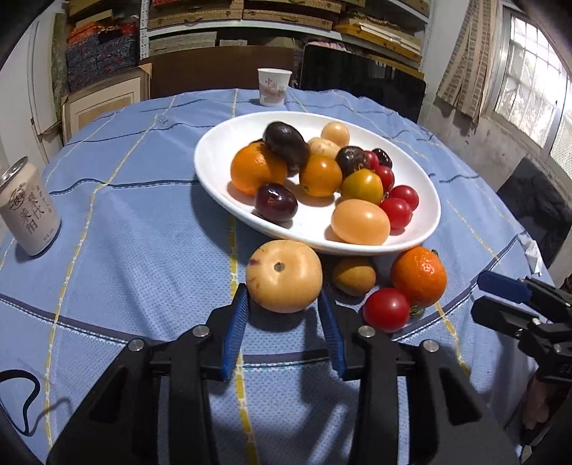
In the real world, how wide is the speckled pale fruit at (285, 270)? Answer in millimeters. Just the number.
40
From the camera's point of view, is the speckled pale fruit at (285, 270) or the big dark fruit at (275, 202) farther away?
big dark fruit
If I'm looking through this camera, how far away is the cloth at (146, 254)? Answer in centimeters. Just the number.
14.0
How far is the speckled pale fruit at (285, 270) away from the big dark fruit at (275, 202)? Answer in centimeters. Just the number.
5.5
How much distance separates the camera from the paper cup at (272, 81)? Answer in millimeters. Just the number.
365
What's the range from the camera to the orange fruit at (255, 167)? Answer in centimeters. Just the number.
15.9
